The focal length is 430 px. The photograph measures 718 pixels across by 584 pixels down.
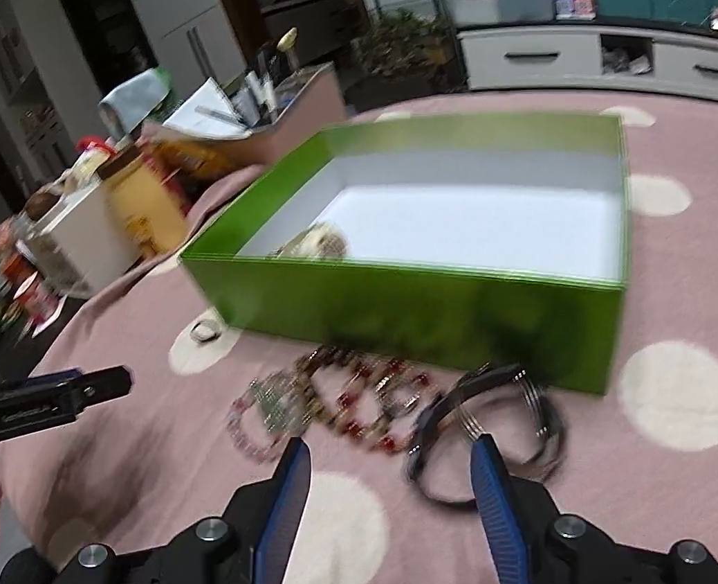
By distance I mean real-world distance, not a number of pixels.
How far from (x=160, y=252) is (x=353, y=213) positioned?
0.249 meters

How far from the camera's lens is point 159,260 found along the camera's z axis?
46.7 cm

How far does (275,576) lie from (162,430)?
230 mm

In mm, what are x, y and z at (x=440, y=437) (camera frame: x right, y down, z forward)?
(40, 71, 199)

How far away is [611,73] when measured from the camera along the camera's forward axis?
1.402 m

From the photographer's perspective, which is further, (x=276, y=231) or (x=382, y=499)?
(x=276, y=231)

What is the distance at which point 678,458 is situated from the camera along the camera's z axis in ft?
0.469

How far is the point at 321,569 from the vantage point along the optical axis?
0.163 m

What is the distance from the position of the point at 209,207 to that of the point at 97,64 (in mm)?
3869

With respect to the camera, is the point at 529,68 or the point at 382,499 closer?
the point at 382,499

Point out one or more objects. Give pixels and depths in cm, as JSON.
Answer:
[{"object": "green box", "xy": [420, 305], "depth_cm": 19.9}]

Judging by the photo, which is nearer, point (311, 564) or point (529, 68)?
point (311, 564)

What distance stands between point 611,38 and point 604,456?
6.240ft

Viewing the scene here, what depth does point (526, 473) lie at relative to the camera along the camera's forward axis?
0.508 ft

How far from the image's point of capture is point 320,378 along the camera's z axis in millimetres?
254

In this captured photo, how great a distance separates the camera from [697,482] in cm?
13.0

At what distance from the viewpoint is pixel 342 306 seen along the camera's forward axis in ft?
0.755

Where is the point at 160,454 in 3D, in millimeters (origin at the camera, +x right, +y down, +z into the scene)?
(-135, 104, 248)
